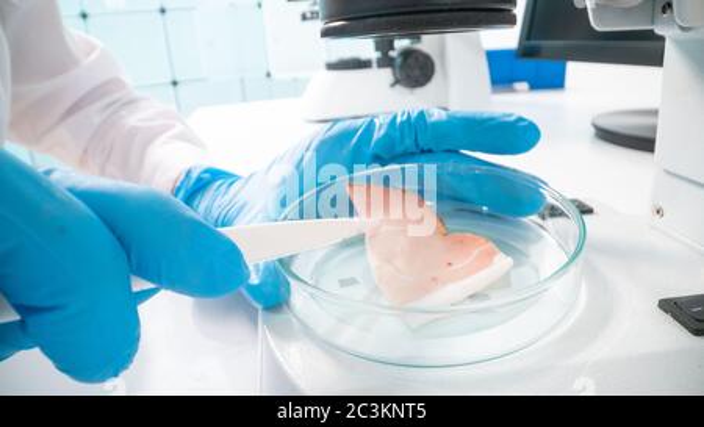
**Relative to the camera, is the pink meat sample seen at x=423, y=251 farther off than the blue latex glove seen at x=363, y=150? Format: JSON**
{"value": false}

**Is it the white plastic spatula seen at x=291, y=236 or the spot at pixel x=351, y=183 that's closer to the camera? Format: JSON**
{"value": "white plastic spatula seen at x=291, y=236"}

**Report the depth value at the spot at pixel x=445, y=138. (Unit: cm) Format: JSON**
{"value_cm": 22.8}

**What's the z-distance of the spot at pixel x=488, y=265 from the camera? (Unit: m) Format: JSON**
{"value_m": 0.182}

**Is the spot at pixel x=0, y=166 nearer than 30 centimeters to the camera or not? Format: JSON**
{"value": true}

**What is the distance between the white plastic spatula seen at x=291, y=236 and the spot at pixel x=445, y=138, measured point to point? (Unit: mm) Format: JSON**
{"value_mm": 95}

